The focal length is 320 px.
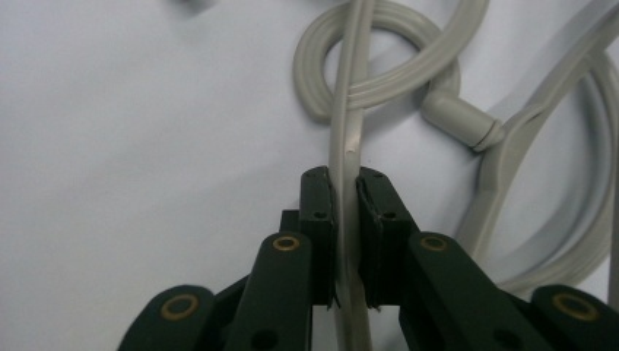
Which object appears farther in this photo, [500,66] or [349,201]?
[500,66]

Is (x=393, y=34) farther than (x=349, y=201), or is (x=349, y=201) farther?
(x=393, y=34)

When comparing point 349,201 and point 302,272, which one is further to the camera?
point 349,201

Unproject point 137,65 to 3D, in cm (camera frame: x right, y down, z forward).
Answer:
(-6.7, -4.3, 12.2)

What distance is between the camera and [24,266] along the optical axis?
4.10 inches

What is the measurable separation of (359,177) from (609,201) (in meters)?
0.096

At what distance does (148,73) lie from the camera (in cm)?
12.2

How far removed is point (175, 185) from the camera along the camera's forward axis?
0.113 metres

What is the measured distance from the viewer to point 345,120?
9.4 cm

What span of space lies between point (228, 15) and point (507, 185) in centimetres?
12.7

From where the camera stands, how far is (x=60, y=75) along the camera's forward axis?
0.119 m

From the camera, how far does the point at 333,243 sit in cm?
8.0

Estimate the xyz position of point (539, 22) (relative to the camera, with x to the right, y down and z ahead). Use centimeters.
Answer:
(10.2, -6.8, 13.9)

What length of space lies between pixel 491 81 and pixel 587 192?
2.23 inches

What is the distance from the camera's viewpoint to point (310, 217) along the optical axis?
0.248ft

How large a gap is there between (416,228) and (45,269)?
0.118m

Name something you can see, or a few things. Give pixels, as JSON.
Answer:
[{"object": "top hanger", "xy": [349, 146]}]

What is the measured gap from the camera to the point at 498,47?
135mm
